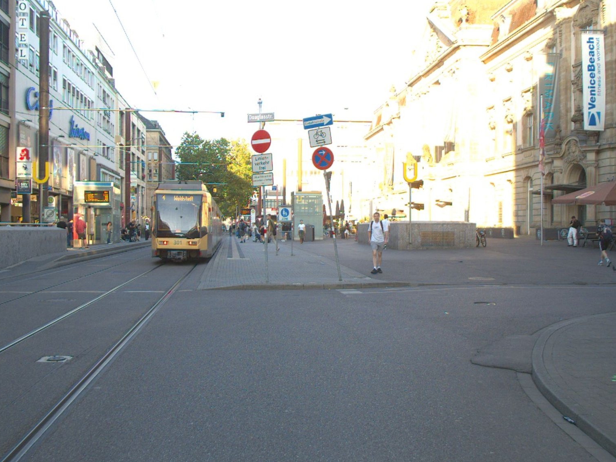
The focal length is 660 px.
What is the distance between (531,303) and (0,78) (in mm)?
40773

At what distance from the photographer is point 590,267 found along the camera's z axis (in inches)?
935

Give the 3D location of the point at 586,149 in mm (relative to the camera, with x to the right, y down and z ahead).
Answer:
(18133, -5039, 43159)

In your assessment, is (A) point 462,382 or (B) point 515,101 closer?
(A) point 462,382

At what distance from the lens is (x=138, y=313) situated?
465 inches

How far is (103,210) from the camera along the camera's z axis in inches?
1946

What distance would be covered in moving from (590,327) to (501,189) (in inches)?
2051

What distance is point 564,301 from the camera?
13597 mm

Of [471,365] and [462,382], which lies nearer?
[462,382]

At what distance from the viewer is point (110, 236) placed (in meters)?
47.7

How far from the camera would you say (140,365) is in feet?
24.0

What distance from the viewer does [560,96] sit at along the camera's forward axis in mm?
48416

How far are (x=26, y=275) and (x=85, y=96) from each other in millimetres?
51805

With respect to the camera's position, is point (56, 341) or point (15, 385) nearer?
point (15, 385)

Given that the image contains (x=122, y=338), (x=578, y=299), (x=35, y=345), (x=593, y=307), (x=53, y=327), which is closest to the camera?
(x=35, y=345)

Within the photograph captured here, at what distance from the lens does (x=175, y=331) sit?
384 inches

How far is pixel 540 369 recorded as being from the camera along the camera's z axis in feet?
23.3

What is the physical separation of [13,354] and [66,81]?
58328mm

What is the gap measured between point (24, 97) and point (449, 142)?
1586 inches

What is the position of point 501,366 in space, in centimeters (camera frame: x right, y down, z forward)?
(217, 145, 742)

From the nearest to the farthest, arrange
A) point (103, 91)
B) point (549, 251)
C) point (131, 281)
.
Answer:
point (131, 281)
point (549, 251)
point (103, 91)

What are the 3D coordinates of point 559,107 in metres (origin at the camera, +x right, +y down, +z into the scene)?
(18.40, -8.60, 48.37)

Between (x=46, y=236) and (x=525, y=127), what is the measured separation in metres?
41.1
